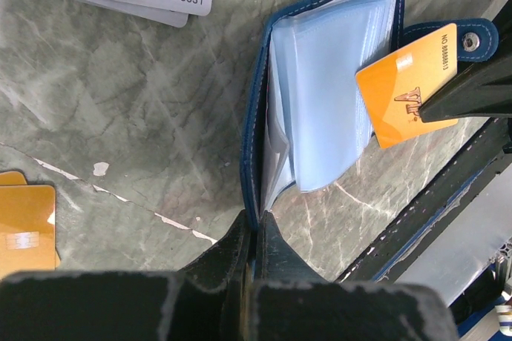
**On a slide of this picture viewed from its reverse side, which way from the white card @ (x=175, y=18) is the wallet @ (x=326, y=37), left or right?
(A) left
(B) right**
(A)

**If a photographer sorted just the orange-gold credit card @ (x=398, y=81) and the white card @ (x=175, y=18) into near and far layers, would the orange-gold credit card @ (x=398, y=81) go in the background or the foreground?
(A) the background
(B) the foreground**
(A)

**If I nudge the white card @ (x=175, y=18) away from the wallet, which way does it travel in the photo, right or left?
(A) right
(B) left**
(B)

**Which side of the photo is the orange-gold credit card @ (x=398, y=81) not on, left or right?
(A) left
(B) right**
(A)

